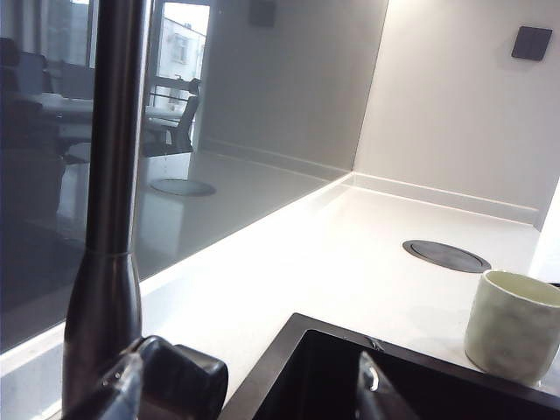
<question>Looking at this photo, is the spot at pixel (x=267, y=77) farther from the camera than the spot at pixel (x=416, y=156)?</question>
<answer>No</answer>
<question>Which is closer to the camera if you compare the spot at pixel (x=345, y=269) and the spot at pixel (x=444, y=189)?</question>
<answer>spot at pixel (x=345, y=269)</answer>
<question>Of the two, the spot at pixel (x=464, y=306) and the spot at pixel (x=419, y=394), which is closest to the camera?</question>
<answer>spot at pixel (x=419, y=394)</answer>
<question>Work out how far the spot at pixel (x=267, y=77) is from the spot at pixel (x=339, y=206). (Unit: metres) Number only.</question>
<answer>0.567</answer>
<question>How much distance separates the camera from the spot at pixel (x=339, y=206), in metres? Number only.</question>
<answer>1.077</answer>
